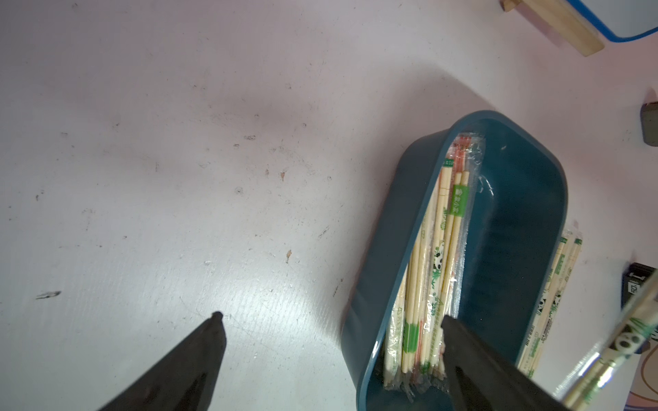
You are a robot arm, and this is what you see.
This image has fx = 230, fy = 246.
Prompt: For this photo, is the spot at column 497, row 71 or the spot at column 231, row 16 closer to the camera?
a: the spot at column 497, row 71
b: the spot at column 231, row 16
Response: b: the spot at column 231, row 16

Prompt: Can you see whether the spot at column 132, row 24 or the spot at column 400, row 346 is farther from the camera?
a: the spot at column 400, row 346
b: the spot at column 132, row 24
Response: a: the spot at column 400, row 346

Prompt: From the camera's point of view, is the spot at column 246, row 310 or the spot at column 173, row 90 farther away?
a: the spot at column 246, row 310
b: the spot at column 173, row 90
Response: a: the spot at column 246, row 310

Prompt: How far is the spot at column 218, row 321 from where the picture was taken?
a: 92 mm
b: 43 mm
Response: a: 92 mm

